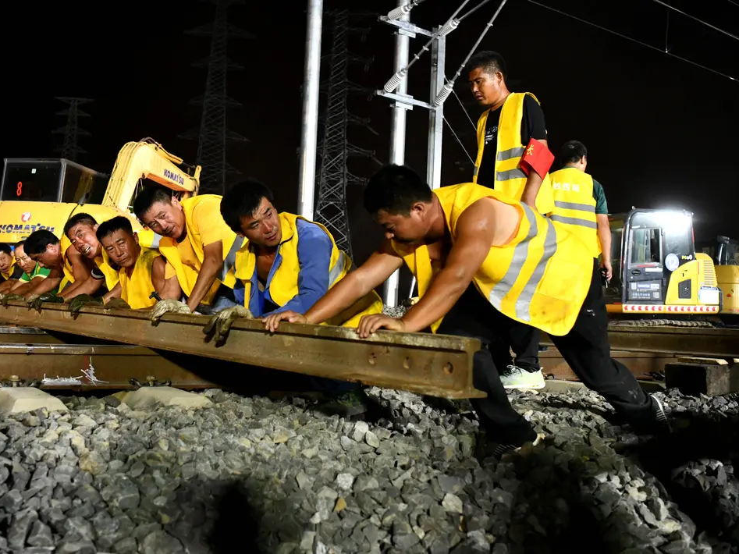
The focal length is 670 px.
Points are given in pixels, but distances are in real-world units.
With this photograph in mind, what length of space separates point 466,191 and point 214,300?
296 centimetres

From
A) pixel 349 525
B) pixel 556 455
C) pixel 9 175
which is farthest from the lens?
pixel 9 175

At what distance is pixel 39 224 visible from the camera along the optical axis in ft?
34.7

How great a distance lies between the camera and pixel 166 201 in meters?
4.89

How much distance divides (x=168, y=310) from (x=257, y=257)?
0.69 m

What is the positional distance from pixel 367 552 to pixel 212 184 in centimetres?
3908

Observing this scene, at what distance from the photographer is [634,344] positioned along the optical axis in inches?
222

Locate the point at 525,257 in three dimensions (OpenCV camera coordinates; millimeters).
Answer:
(640, -82, 2750)

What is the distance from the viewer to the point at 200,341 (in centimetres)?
338

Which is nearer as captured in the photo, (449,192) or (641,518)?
(641,518)

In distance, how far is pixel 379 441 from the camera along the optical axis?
2.94m

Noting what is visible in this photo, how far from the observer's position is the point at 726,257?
46.6ft

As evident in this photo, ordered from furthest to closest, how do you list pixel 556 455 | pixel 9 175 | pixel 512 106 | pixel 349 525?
pixel 9 175, pixel 512 106, pixel 556 455, pixel 349 525

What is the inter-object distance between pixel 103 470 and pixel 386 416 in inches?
63.6

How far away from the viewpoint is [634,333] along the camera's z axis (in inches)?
225

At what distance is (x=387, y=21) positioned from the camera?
12184 mm

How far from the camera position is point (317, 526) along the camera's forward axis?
84.1 inches

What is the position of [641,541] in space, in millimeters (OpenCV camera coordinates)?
(905, 883, 2243)

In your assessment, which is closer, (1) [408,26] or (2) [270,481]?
(2) [270,481]

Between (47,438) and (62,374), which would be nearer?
(47,438)

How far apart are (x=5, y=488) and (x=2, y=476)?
8cm

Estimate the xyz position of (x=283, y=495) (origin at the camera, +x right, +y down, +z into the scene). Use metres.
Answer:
(-0.29, 0.75, 2.27)

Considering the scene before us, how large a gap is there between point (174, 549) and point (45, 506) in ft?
1.45
